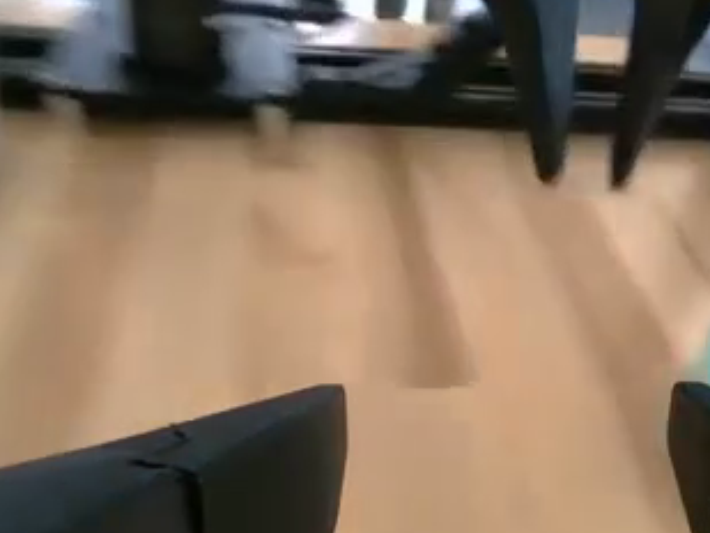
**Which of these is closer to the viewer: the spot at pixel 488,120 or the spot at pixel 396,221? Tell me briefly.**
I'd say the spot at pixel 396,221.

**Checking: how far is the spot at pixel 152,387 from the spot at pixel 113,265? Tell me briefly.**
roughly 7.5 centimeters

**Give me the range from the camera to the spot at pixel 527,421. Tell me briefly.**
Roughly 26.1 centimeters from the viewpoint.

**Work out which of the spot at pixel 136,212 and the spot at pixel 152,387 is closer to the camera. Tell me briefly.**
The spot at pixel 152,387 is nearer the lens.

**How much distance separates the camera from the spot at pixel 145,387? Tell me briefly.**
Its depth is about 26.7 centimeters.

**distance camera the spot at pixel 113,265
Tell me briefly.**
Estimated at 32.2 centimeters.

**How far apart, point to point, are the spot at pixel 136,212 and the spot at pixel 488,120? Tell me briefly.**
About 21.3 centimeters apart.

